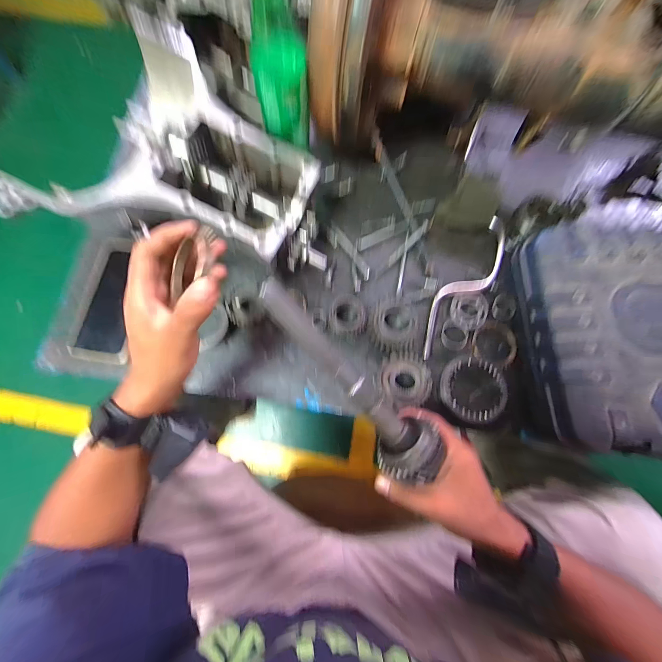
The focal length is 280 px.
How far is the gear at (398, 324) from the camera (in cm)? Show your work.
Edge pixels: (396, 298), (396, 351)
Real size ~ 7.2 cm
Size in the image = 351 - 298 = 53 px
Depth = focal length * real size / size in the image = 280 * 7.2 / 53 = 38.0 cm
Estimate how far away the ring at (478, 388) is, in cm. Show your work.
Edge pixels: (438, 392), (509, 392)
Real size ~ 9.1 cm
Size in the image = 509 - 438 = 71 px
Depth = focal length * real size / size in the image = 280 * 9.1 / 71 = 35.9 cm
